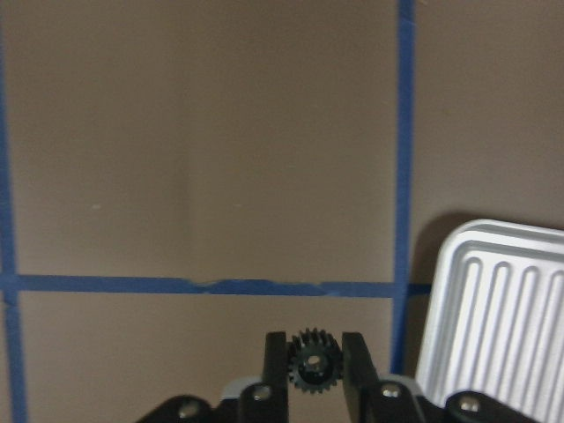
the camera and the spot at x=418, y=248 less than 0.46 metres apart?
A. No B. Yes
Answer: B
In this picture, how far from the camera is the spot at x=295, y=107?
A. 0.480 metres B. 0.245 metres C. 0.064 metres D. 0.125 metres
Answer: B
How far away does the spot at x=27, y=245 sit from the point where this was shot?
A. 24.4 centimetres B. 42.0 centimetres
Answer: A
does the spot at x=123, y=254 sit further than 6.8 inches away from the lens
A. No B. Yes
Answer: B
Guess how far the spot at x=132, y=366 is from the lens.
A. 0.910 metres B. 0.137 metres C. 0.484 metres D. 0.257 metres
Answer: D
